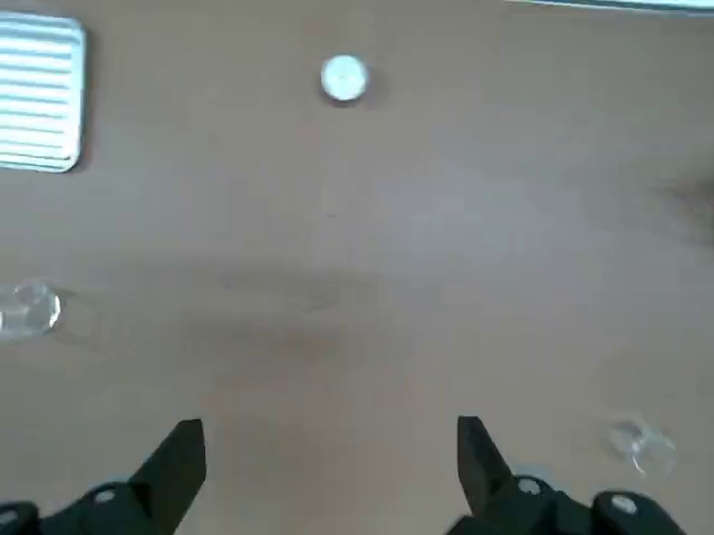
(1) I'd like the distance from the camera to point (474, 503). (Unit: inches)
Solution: Roughly 4.6 in from the viewpoint.
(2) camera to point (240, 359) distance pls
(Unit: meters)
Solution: Around 0.588 m.
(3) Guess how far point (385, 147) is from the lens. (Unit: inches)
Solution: About 22.0 in from the camera.
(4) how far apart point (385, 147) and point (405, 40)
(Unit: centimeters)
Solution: About 13.8 cm.
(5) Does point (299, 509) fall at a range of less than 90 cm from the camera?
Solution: Yes.
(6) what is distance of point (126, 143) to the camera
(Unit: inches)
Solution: Looks like 22.8 in.
